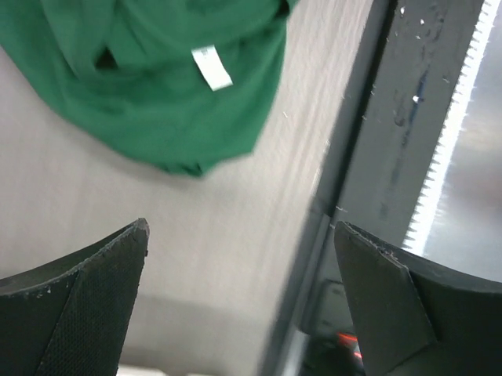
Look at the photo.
**Question:** nearer the camera? the small white label or the t-shirt
Options: the t-shirt | the small white label
**Answer:** the t-shirt

